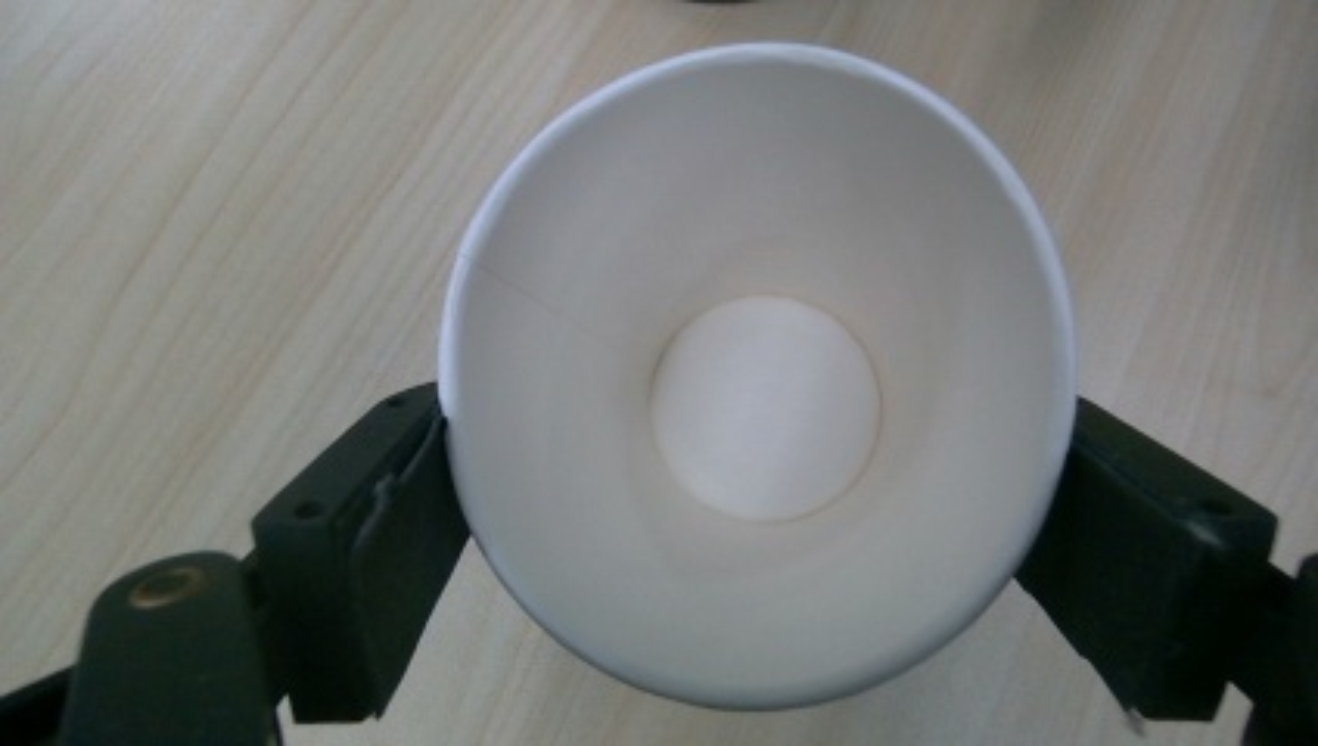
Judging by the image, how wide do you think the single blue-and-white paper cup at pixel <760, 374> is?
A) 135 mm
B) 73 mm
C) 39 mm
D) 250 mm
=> B) 73 mm
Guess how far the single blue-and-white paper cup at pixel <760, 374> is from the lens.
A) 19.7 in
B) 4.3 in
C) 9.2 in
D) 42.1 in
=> B) 4.3 in
